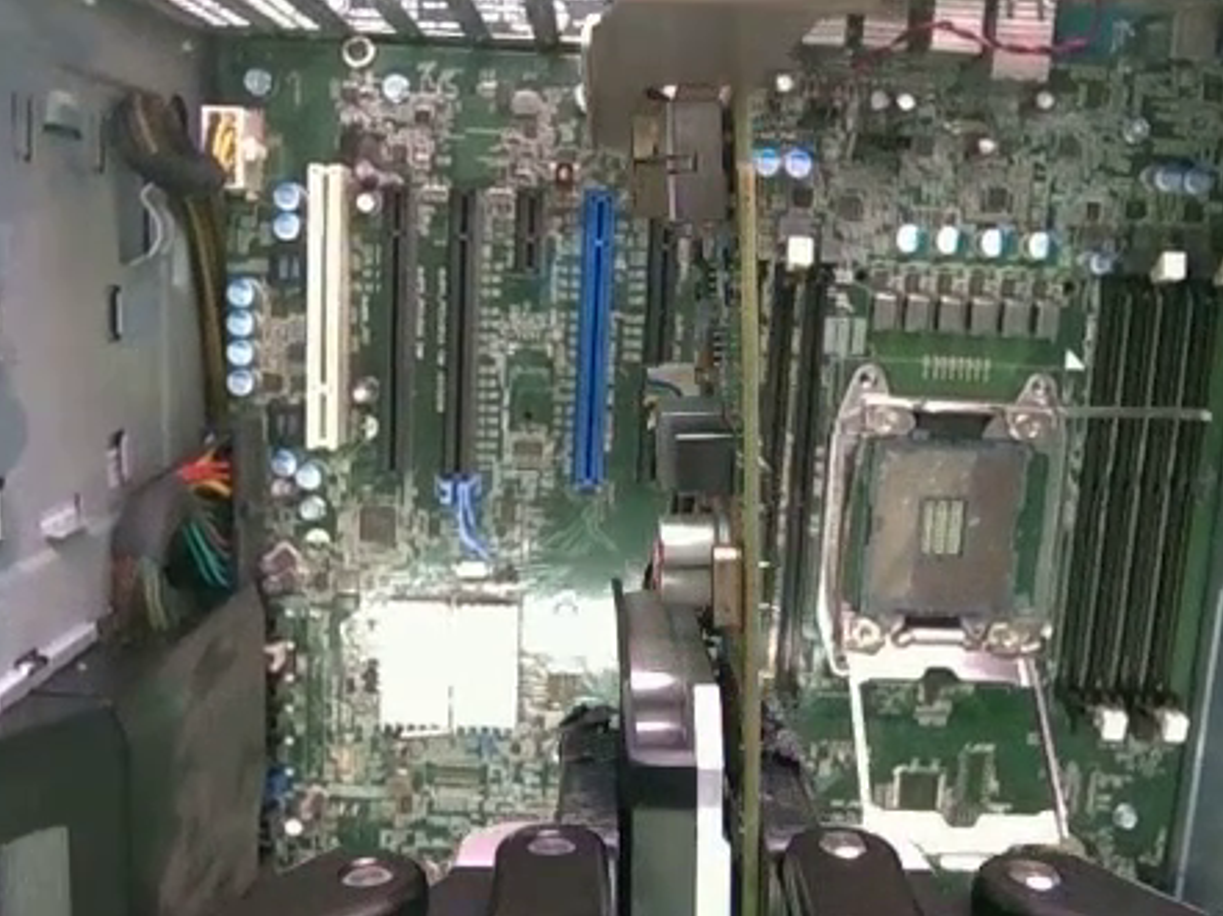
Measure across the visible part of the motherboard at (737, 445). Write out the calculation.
Physical size ≈ 30.6 cm
Opposite edges: (267, 445), (1218, 445)
Apparent size = 1218 - 267 = 951 px
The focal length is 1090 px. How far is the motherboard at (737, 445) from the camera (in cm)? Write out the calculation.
Depth = focal length · physical size / apparent size = 1090 · 30.6 / 951 = 35.1 cm
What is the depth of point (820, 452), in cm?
35.0
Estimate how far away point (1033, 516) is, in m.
0.354
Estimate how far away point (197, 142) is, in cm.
32.6
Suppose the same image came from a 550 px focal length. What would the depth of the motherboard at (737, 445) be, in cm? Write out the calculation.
Depth = focal length · physical size / apparent size = 550 · 30.6 / 951 = 17.7 cm
